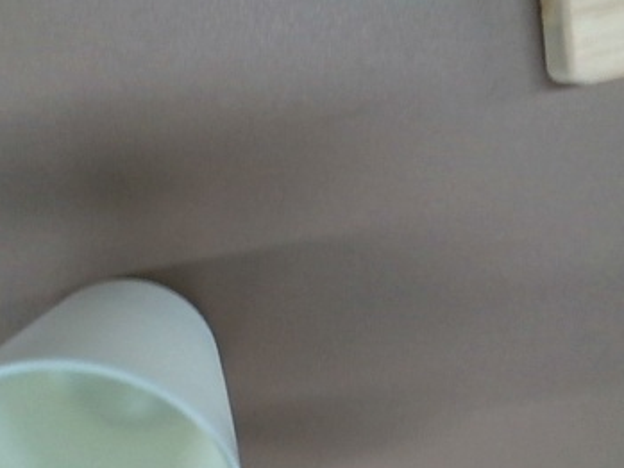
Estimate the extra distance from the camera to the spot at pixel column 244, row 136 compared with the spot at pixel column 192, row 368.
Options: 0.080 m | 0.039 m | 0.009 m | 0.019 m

0.039 m

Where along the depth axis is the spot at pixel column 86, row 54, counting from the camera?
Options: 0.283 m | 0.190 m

0.190 m

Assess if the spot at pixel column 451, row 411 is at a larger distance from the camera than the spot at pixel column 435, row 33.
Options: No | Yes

Yes

